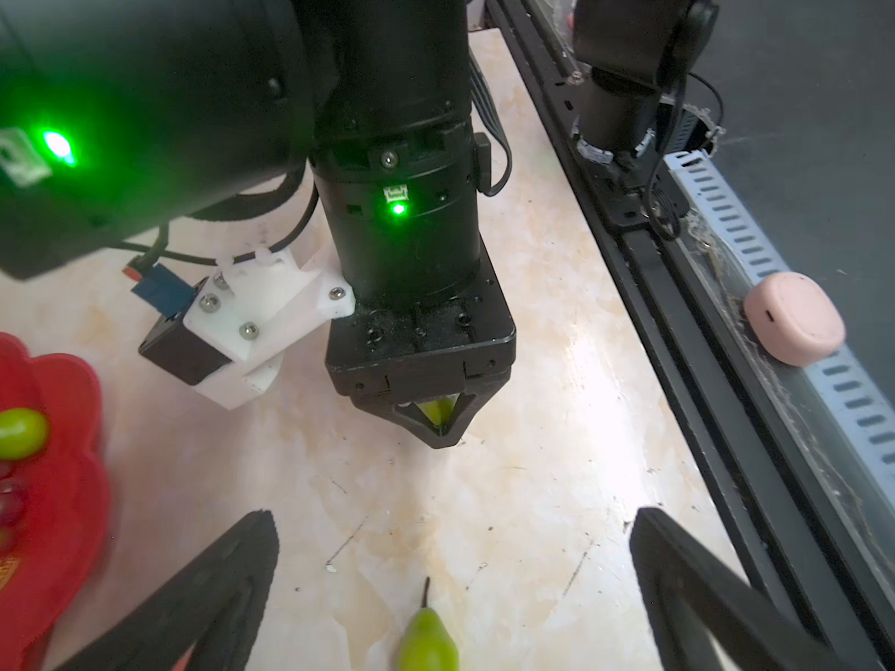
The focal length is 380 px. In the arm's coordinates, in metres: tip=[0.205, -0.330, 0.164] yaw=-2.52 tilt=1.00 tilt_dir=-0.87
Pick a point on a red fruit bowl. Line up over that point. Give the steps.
Red fruit bowl: pixel (17, 590)
Spot straight below the gripper: (478, 545)
Offset right in the picture ≈ -0.283 m
Offset up in the picture ≈ -0.021 m
Picture right, in the arm's axes = (cos(yaw), sin(yaw)) = (cos(-2.52), sin(-2.52)) = (-0.813, -0.582)
Picture up, in the arm's axes = (-sin(yaw), cos(yaw)) = (0.582, -0.813)
Move = offset right · picture right + offset up · picture up = -0.283 · (-0.813, -0.582) + (-0.021) · (0.582, -0.813) = (0.218, 0.182) m
Goal = tip + move = (0.205, -0.330) + (0.218, 0.182) = (0.423, -0.148) m
Length of the move = √(0.218² + 0.182²) = 0.284 m
Already lined up (within 0.02 m)? 0.284 ≥ 0.02, so no
